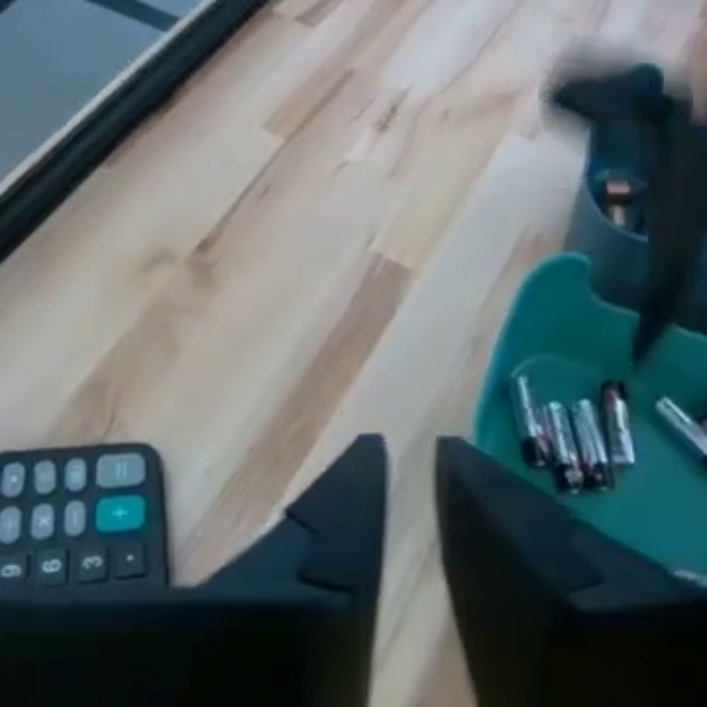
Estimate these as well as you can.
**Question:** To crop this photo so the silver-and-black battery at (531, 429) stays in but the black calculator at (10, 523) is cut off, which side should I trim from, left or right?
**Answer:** Left

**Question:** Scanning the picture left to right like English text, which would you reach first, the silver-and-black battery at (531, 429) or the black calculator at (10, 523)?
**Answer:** The black calculator

